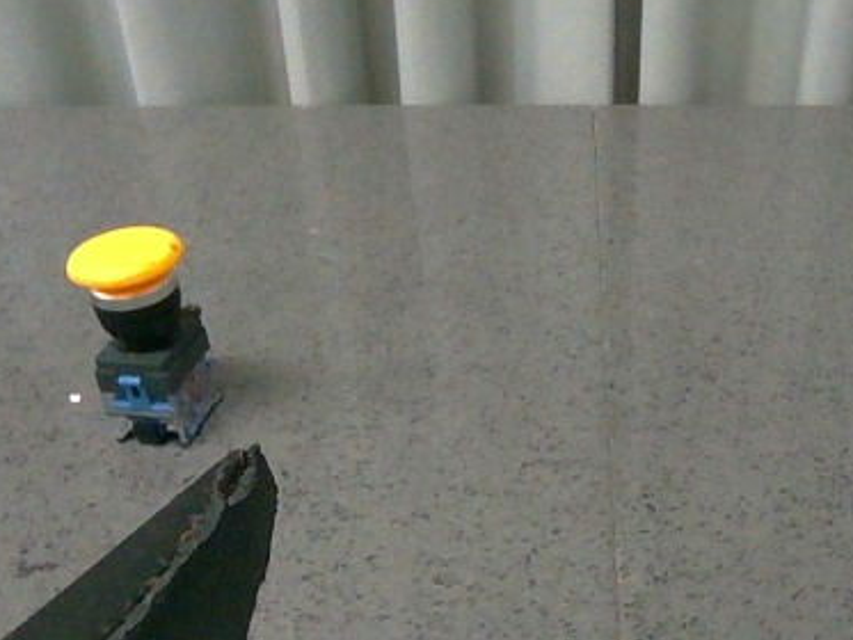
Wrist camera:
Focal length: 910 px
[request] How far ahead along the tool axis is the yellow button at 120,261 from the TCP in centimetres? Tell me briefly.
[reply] Estimated 19.7 centimetres.
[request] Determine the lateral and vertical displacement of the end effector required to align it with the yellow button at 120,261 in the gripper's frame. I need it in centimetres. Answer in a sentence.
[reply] The alignment correction needed for the yellow button at 120,261 in the end effector's frame is 15.5 centimetres left and 8.6 centimetres down.
